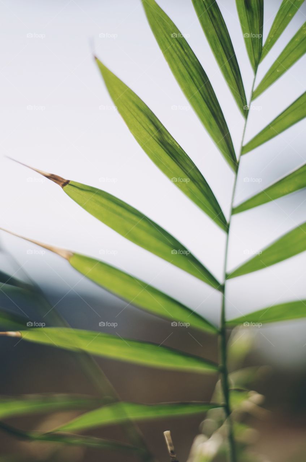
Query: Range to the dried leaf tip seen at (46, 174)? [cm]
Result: 23.4
